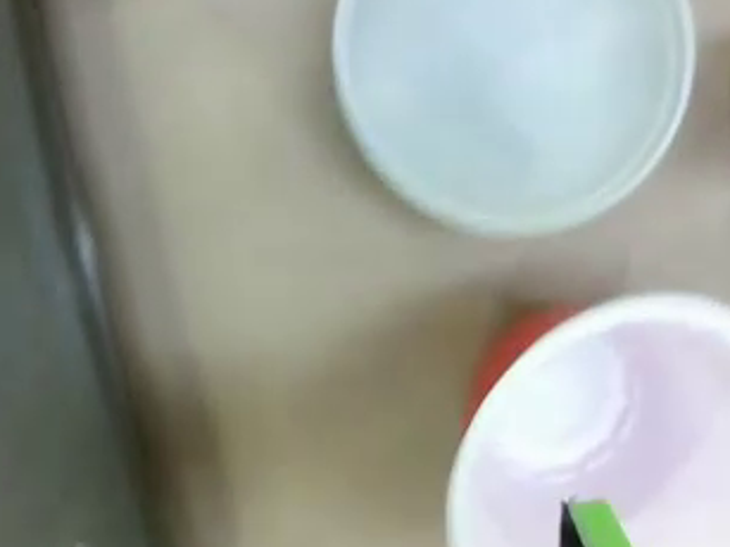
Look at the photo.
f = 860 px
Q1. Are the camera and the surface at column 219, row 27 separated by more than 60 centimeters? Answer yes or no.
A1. No

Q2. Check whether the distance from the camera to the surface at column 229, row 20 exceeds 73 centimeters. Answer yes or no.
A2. No

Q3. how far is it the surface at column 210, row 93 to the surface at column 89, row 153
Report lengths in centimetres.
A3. 4.9 centimeters

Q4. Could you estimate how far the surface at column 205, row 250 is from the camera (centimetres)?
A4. 30.9 centimeters

